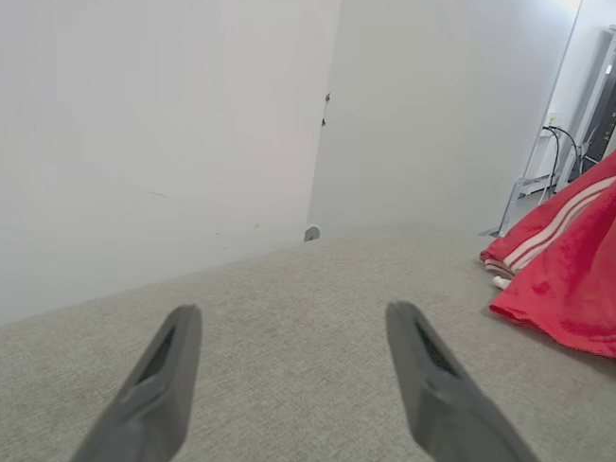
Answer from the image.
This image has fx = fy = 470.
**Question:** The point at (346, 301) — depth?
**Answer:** 13.8in

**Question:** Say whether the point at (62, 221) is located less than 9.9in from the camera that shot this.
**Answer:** nope

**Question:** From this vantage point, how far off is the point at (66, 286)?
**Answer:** 18.1in

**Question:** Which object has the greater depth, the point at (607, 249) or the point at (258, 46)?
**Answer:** the point at (258, 46)

